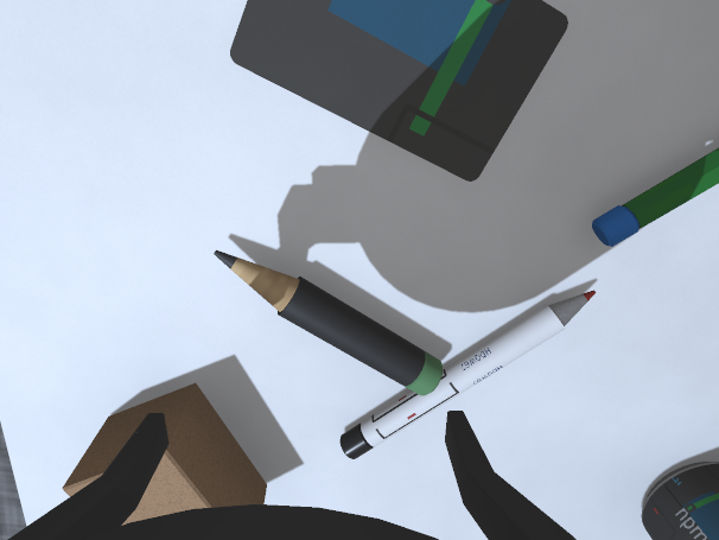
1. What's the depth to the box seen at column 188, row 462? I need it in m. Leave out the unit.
0.154
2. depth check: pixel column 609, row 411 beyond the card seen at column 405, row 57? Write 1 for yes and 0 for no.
1
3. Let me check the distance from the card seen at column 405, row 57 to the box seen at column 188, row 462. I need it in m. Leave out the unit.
0.148
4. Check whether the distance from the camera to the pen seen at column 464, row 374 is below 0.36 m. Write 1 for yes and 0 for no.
1
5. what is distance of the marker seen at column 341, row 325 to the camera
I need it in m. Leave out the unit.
0.154
